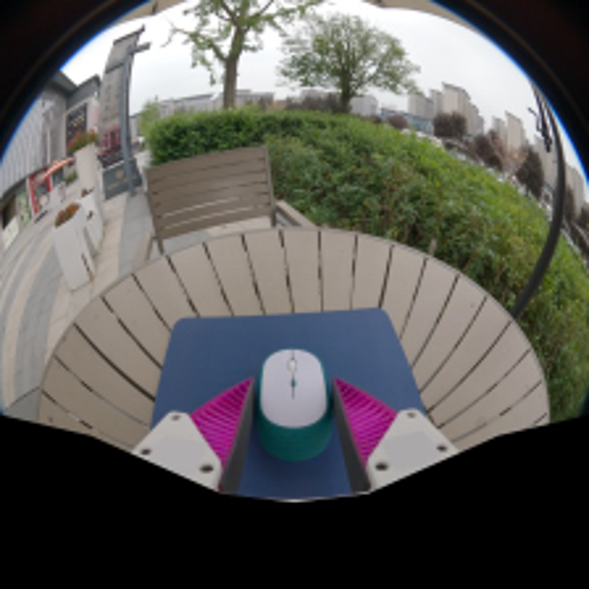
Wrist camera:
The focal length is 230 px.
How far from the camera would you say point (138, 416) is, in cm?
Depth: 16.1 cm.
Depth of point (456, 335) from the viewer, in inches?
I'd estimate 9.9 in.
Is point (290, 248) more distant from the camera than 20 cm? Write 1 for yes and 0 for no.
1
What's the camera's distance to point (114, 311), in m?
Its depth is about 0.256 m.
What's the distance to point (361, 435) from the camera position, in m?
Somewhere near 0.087 m.
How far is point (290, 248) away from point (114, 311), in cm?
approx 30.1 cm
